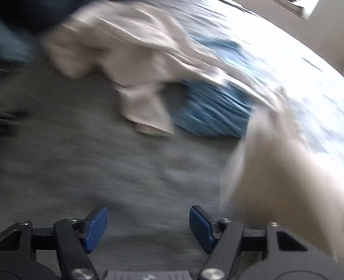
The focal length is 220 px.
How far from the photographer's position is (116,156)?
277 millimetres

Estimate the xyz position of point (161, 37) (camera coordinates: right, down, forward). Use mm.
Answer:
(-17, -196, 389)

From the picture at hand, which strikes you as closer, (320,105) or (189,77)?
(189,77)

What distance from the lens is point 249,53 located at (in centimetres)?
62.2

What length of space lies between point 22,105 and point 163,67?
245 millimetres

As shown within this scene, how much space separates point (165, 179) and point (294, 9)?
2.074 metres

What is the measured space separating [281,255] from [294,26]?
6.948 ft

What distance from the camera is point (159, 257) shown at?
21.2cm

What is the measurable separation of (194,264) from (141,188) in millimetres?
111

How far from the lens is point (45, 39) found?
1.104 feet

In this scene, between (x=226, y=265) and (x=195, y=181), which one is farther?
(x=195, y=181)

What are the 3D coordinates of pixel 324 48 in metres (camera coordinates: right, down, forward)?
(1.436, -0.868, 1.555)

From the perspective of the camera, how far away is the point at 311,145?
437 mm

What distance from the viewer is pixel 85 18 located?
1.102 feet

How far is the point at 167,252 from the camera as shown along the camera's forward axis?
218mm

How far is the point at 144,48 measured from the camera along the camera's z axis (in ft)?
1.213

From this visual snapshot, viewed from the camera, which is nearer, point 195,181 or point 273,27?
point 195,181
